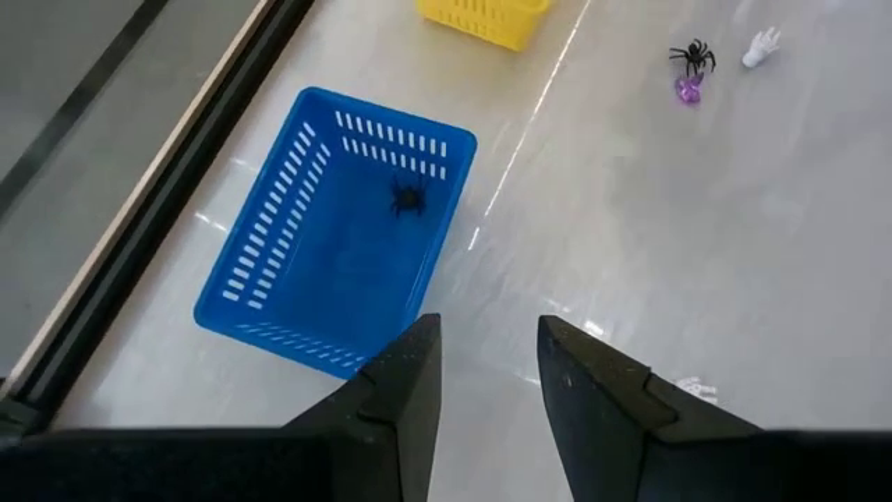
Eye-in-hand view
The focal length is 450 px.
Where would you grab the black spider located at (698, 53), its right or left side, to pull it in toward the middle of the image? Left
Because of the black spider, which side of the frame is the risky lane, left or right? Right
